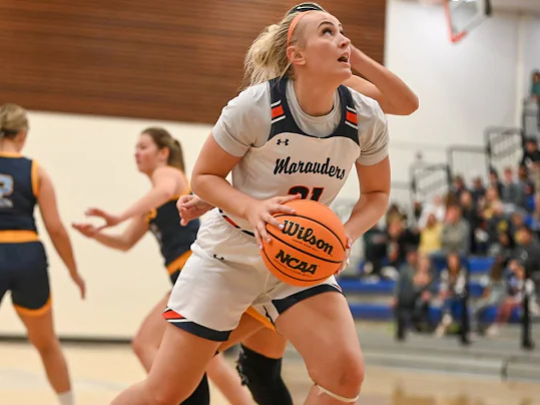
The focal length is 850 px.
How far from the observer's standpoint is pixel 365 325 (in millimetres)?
11640

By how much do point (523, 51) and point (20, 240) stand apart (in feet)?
48.1

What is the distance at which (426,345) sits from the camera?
33.6ft

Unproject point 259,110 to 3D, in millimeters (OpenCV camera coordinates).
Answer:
(-34, -306, 2848)

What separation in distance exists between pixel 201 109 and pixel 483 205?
337 inches

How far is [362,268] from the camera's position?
45.0 feet

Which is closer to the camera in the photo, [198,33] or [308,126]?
[308,126]

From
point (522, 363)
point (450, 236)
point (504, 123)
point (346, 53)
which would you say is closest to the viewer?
point (346, 53)

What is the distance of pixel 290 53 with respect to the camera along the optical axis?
2905 mm

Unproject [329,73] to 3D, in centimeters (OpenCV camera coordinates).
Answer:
(19, -42, 281)

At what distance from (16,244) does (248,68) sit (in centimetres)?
177

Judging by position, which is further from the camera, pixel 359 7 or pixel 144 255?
pixel 144 255

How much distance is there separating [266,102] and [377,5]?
265 centimetres

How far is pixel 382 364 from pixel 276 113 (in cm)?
767

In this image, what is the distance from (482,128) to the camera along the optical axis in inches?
673

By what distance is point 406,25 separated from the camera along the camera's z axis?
637 inches

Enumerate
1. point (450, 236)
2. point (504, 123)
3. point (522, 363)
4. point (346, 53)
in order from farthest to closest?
point (504, 123)
point (450, 236)
point (522, 363)
point (346, 53)

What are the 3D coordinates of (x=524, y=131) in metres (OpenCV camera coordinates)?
(4.90, -1.36, 16.64)

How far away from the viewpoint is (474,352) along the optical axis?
32.2ft

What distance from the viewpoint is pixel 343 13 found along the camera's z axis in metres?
5.20

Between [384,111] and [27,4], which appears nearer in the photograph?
[384,111]

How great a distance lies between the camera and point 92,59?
207 inches

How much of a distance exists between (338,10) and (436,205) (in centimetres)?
919
